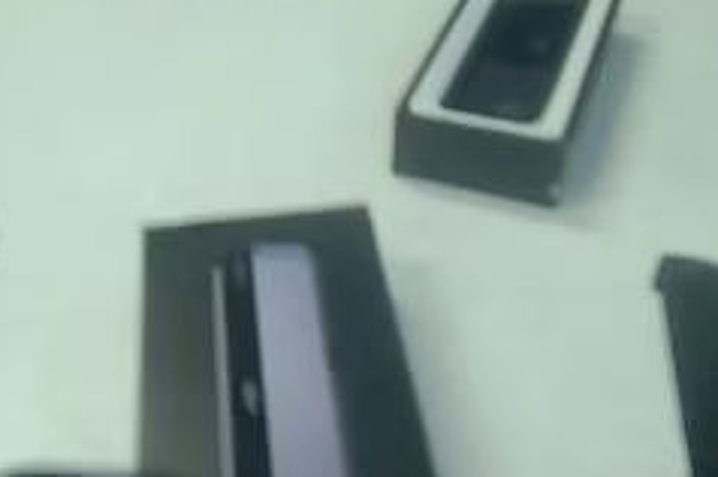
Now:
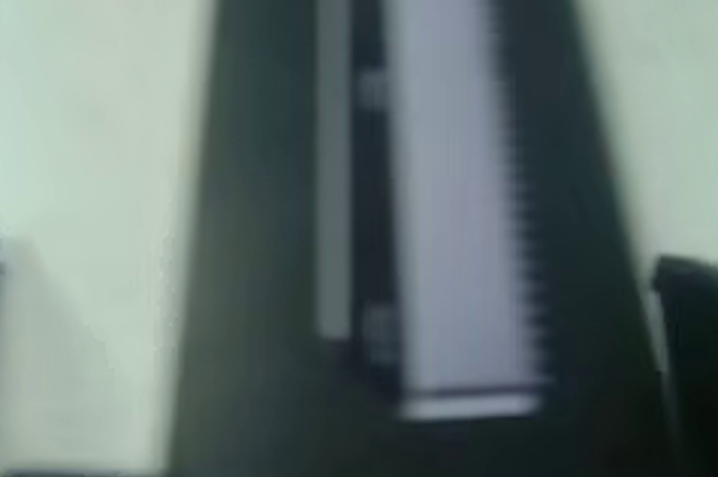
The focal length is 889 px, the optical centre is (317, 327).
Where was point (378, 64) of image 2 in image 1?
[252, 376]
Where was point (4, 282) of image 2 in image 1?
out of view
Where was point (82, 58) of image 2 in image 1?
[75, 407]
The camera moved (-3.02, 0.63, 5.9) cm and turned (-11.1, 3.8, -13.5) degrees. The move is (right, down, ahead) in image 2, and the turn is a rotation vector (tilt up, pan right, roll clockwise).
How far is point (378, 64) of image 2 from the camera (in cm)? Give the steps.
In image 1: (252, 376)
Lens distortion: small
Without the rotation = (252, 376) rotated by (11.1, -3.8, 13.5) degrees = (202, 180)
Disparity in x = 202 - 378 = -176 px
Pixels from centre = 202 - 317 = -115 px
Depth = (focal length * move right - pixels from centre * move ahead) / disparity = (889 * (-3.02) - (-115) * 5.9) / (-176) = (-2684.78 - (-678.5)) / (-176) = -2006.28 / (-176) = 11.4 cm
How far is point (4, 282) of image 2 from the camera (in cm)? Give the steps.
In image 1: out of view, so can't triangulate
Estimated depth: about 11.8 cm
